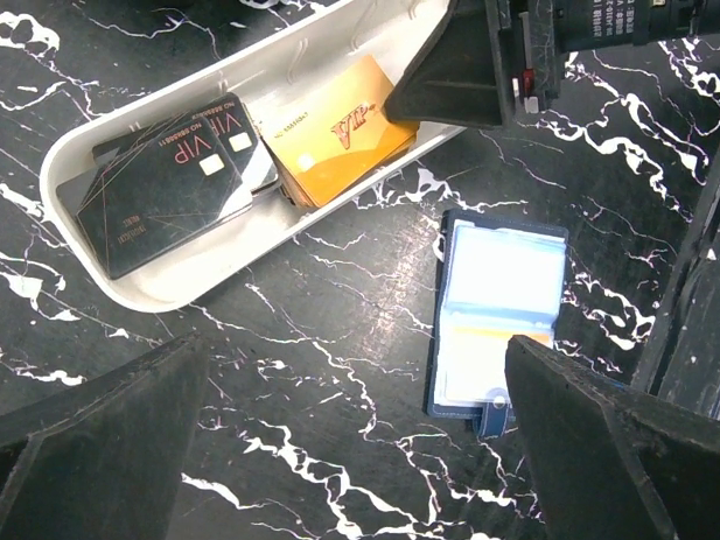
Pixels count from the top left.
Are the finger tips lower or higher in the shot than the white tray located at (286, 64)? lower
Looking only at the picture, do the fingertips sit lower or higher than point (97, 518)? higher
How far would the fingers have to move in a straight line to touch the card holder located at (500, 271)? around 0.26 m
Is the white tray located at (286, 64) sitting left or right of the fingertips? left
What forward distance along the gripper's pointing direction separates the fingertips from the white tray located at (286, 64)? around 0.23 m
